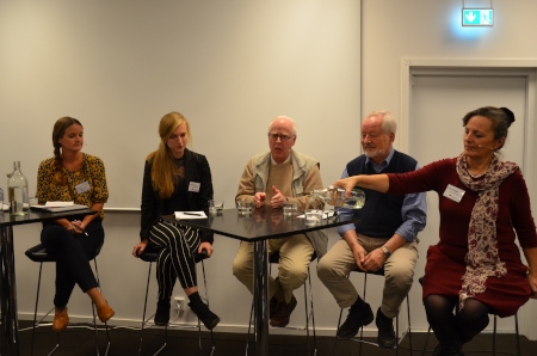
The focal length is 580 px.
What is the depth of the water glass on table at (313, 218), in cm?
250.0
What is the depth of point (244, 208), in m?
2.829
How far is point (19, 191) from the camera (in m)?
3.000
